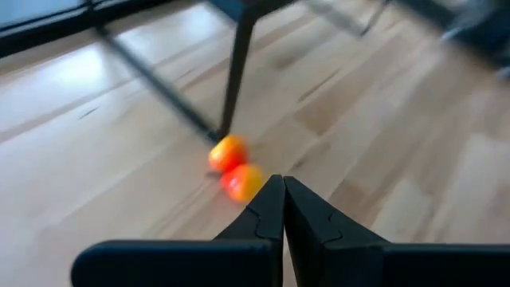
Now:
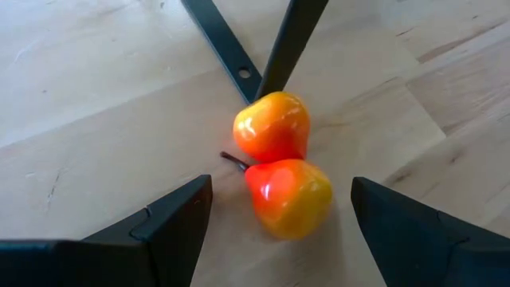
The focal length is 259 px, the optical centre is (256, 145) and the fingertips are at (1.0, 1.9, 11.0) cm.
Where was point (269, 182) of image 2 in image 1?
[233, 178]
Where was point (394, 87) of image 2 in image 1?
[287, 118]
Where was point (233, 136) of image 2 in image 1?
[210, 163]
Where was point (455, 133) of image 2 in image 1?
[324, 134]
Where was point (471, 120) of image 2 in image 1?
[330, 126]
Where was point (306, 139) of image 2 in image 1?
[246, 155]
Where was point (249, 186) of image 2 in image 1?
[224, 185]
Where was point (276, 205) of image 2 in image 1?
[238, 187]
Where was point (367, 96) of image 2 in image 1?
[274, 126]
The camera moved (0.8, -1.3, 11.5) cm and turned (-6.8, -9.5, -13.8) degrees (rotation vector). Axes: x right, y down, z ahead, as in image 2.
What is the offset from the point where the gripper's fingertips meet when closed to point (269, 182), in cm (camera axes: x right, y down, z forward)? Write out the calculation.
Match in image 1: (233, 178)
Lens distortion: small
Corrected for the turn = (233, 178) rotated by (6.8, 9.5, 13.8) degrees = (272, 146)
Disparity in y = 146 - 182 = -36 px
Pixels from centre = 146 - 145 = 1 px
Depth = (focal length * move down - pixels from centre * move ahead) / disparity = (259 * (-1.3) - 1 * 11.5) / (-36) = (-336.7 - 11.5) / (-36) = -348.2 / (-36) = 9.7 cm
Right of the camera = (x - centre x) * depth / focal length = (269 - 256) * 9.7 / 259 = 0.5 cm
Down from the camera = (y - centre y) * depth / focal length = (182 - 145) * 9.7 / 259 = 1.4 cm
Offset = (right, down, depth) - fingertips = (0.5, 1.4, 9.7) - (1.0, 1.9, 11.0) = (-0.5, -0.5, -1.3) cm
Between the fingers? yes
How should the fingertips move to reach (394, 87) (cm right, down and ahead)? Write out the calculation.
Match in image 1: (287, 118)
Lens distortion: small
Corrected for the turn = (287, 118) rotated by (6.8, 9.5, 13.8) degrees = (342, 99)
Disparity in x = 342 - 394 = -52 px
Pixels from centre = 342 - 256 = 86 px
Depth = (focal length * move right - pixels from centre * move ahead) / disparity = (259 * 0.8 - 86 * 11.5) / (-52) = (207.2 - 989) / (-52) = -781.8 / (-52) = 15.0 cm
Right of the camera = (x - centre x) * depth / focal length = (394 - 256) * 15.0 / 259 = 8.0 cm
Down from the camera = (y - centre y) * depth / focal length = (87 - 145) * 15.0 / 259 = -3.4 cm
Offset = (right, down, depth) - fingertips = (8.0, -3.4, 15.0) - (1.0, 1.9, 11.0) = (7.0, -5.3, 4.0) cm
Between the fingers? no
